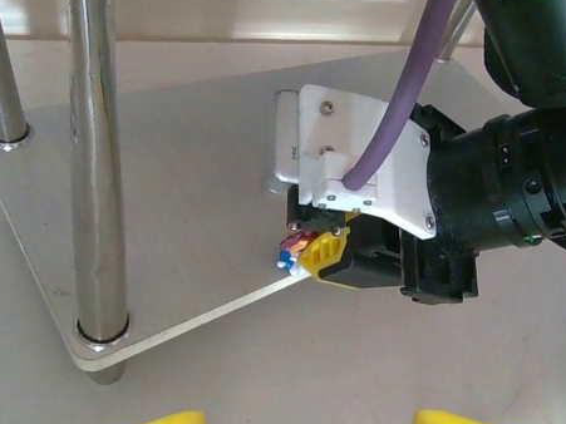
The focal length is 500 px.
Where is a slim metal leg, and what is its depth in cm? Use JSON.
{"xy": [98, 233], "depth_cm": 19.6}
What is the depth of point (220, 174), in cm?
36.5
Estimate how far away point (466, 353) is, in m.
0.419
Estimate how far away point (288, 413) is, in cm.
34.4
